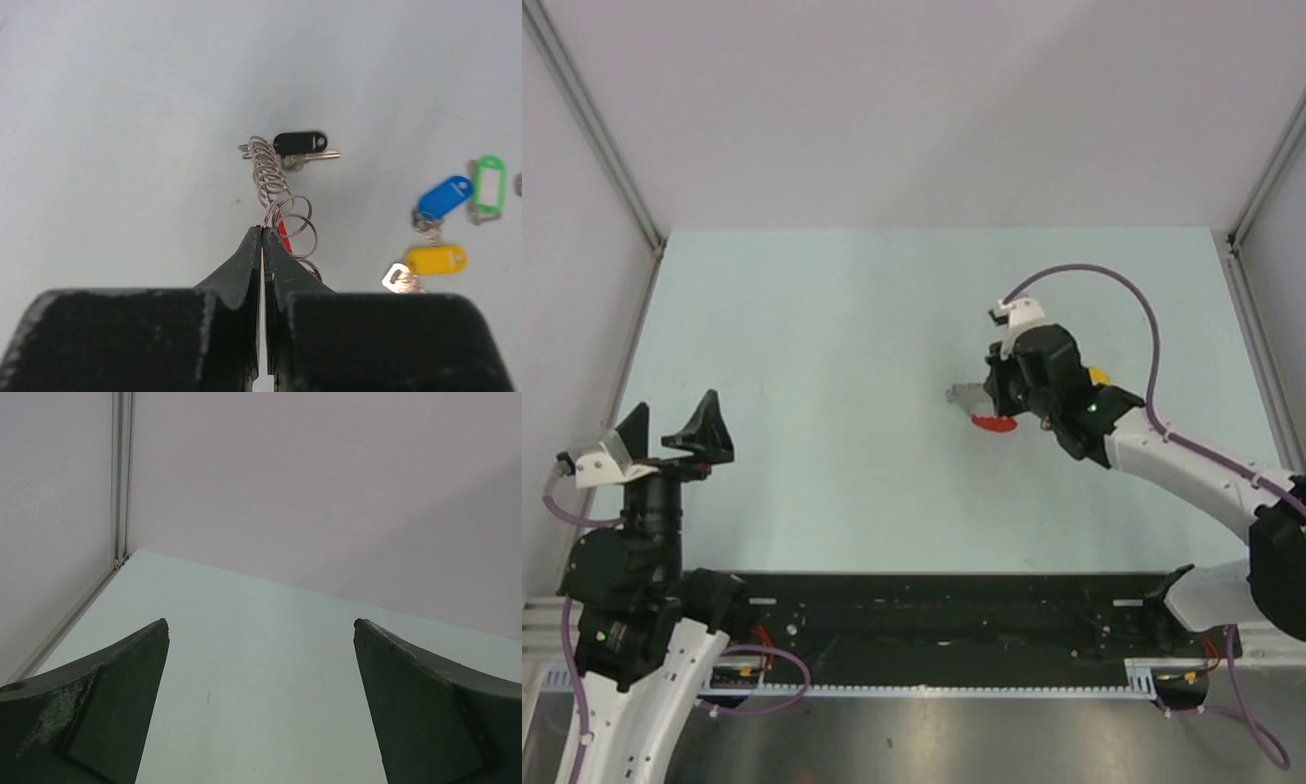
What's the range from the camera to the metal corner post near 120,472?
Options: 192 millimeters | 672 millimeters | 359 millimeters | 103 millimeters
672 millimeters
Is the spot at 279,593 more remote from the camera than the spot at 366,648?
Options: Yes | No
Yes
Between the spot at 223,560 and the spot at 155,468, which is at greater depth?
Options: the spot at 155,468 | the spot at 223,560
the spot at 223,560
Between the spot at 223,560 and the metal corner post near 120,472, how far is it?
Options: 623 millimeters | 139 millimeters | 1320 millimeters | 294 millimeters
294 millimeters
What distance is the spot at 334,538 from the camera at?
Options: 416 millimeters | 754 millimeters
754 millimeters
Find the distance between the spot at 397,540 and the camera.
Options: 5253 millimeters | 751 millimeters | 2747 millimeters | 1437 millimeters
751 millimeters
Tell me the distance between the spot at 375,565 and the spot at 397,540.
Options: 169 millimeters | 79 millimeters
79 millimeters
